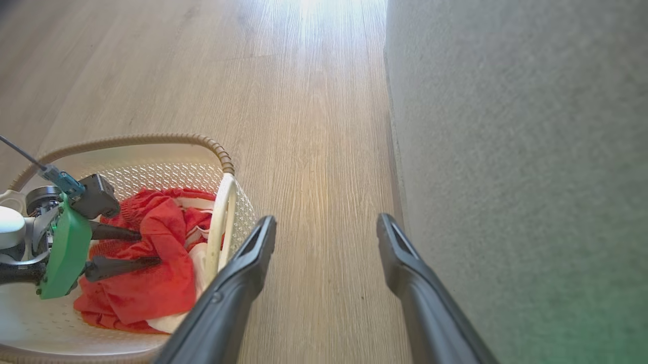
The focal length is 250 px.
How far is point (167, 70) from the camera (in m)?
0.593
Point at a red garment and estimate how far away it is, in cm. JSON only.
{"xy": [138, 296], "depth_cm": 30.7}
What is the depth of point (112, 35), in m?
0.708
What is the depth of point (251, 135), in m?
0.475
